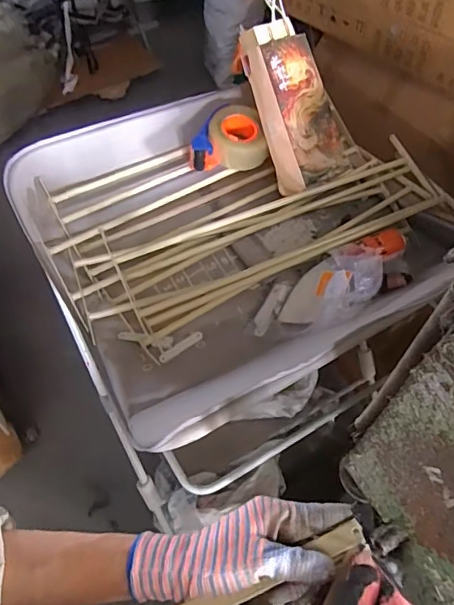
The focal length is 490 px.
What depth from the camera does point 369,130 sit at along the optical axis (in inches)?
60.83

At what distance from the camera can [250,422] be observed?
4.744 feet

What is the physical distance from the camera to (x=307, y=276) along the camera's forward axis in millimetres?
957

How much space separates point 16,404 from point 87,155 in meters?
1.814

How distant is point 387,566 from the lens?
0.313 m

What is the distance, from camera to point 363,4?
1.256 metres

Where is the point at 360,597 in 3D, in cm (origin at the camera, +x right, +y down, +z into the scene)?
(9.2, 20.4, 33.4)

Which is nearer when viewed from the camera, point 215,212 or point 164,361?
point 164,361

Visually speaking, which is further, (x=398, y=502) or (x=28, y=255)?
(x=28, y=255)

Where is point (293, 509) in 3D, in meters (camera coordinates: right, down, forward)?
(0.053, 0.166, 0.388)

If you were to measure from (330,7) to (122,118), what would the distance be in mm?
725

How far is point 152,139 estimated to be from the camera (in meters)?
1.074

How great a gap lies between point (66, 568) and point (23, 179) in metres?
0.812

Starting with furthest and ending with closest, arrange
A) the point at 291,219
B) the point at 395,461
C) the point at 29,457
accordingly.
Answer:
the point at 29,457
the point at 291,219
the point at 395,461

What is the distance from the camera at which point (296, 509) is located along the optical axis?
1.270ft

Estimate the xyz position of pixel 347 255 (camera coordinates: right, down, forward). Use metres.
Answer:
(0.231, -0.089, 0.933)

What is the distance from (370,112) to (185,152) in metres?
0.725

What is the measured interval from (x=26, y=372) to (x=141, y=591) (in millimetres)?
2343

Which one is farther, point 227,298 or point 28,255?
point 28,255

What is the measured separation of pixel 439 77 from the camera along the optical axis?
122.0cm

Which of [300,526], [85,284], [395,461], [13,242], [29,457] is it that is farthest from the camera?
[13,242]

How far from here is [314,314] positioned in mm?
878

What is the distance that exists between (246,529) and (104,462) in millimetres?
2002
